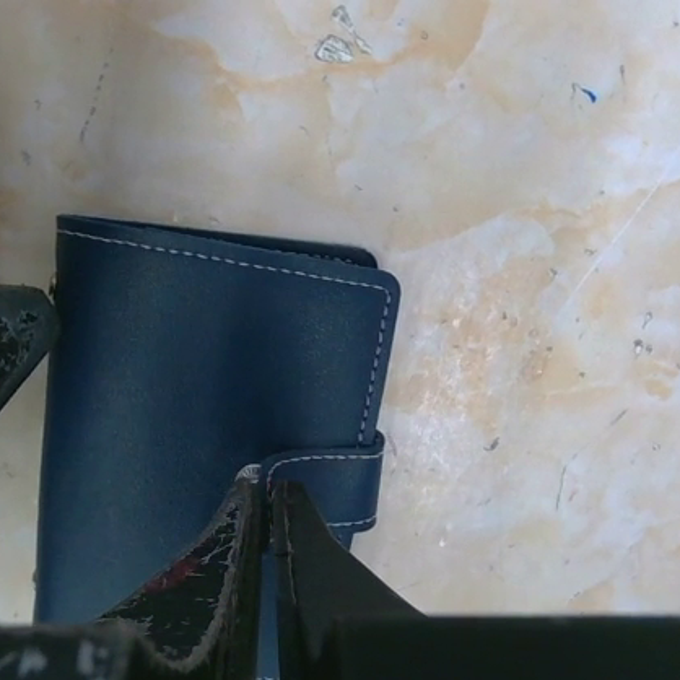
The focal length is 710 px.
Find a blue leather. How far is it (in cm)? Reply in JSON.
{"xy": [222, 350], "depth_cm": 16.0}
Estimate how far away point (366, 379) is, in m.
0.165
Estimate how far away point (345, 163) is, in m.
0.162
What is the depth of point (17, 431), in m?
0.175
